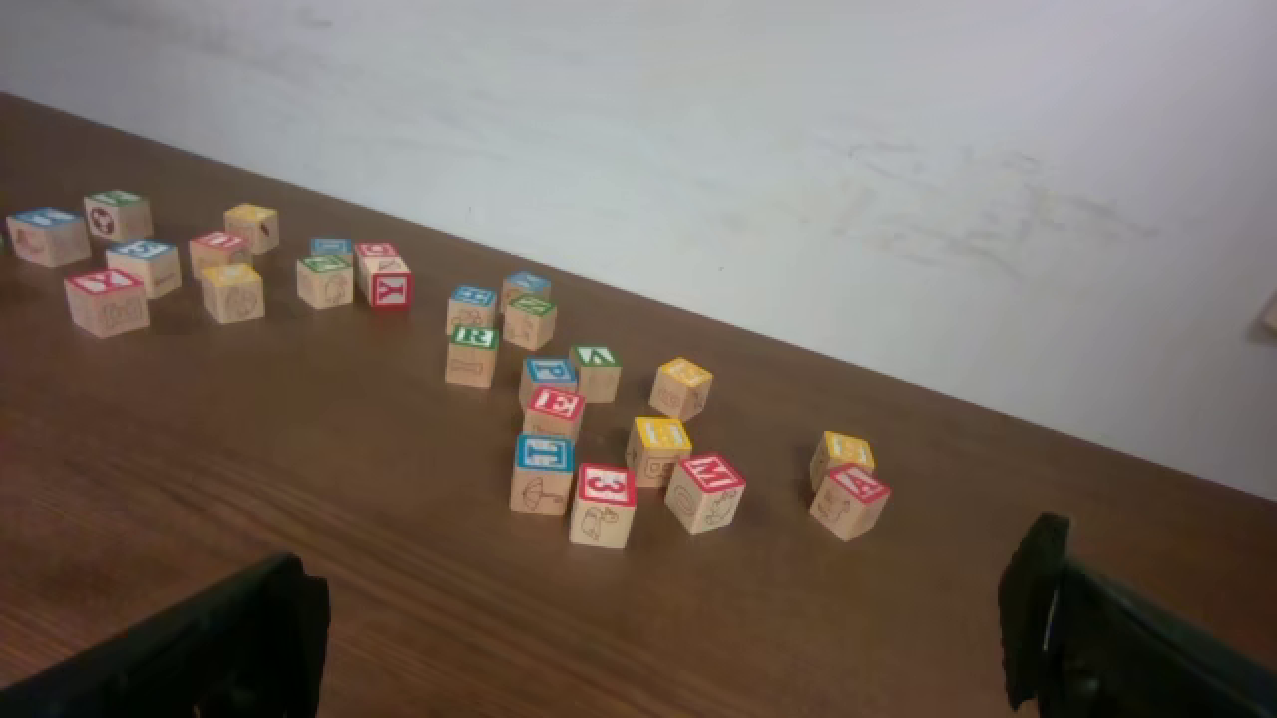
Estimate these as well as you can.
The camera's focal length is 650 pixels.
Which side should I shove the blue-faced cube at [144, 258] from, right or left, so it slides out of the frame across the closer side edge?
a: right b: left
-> a
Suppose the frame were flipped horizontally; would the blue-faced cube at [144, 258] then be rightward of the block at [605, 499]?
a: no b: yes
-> b
